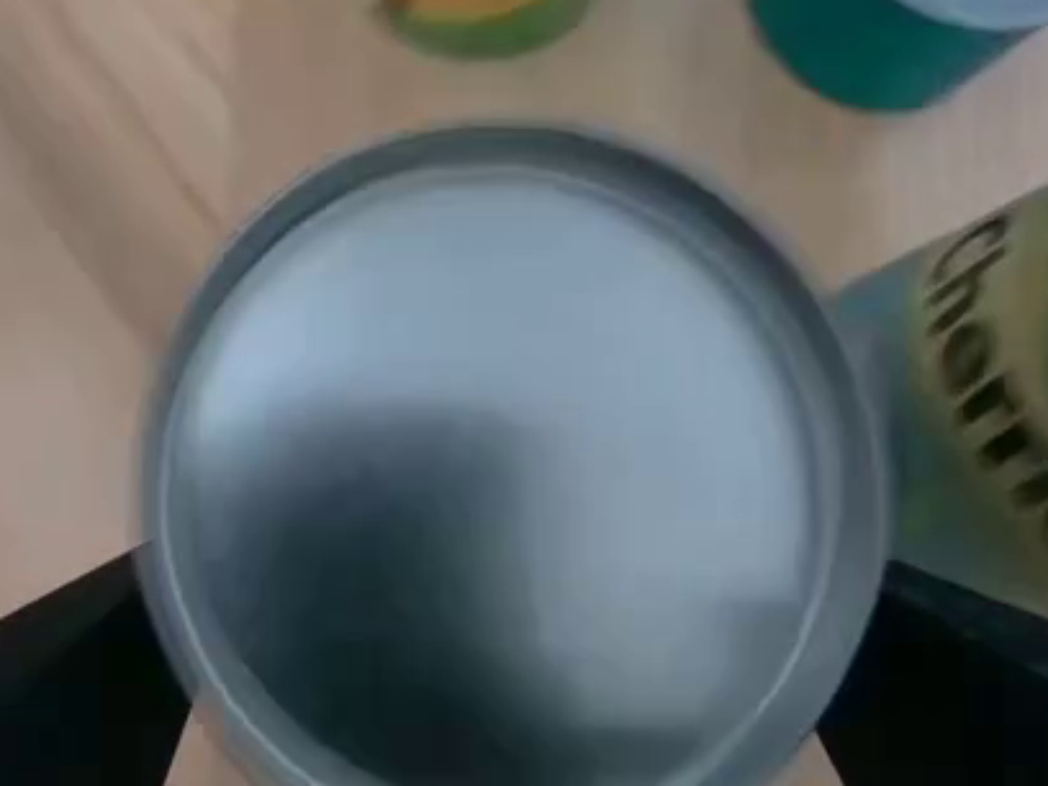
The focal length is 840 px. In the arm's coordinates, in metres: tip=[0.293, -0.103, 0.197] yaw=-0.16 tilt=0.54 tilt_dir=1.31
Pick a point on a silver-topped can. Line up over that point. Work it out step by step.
Silver-topped can: at (507, 471)
Spot straight below the gripper: (507, 555)
Offset right in the picture ≈ -0.003 m
Offset up in the picture ≈ 0.009 m
Picture right, in the arm's axes = (cos(yaw), sin(yaw)) = (cos(-0.16), sin(-0.16)) = (0.987, -0.159)
Picture up, in the arm's axes = (-sin(yaw), cos(yaw)) = (0.159, 0.987)
Move = offset right · picture right + offset up · picture up = -0.003 · (0.987, -0.159) + 0.009 · (0.159, 0.987) = (-0.002, 0.009) m
Target = tip + move = (0.293, -0.103) + (-0.002, 0.009) = (0.291, -0.094) m
Length of the move = √((-0.002)² + 0.009²) = 0.009 m
Lined up already (within 0.02 m)? 0.009 < 0.02, so yes
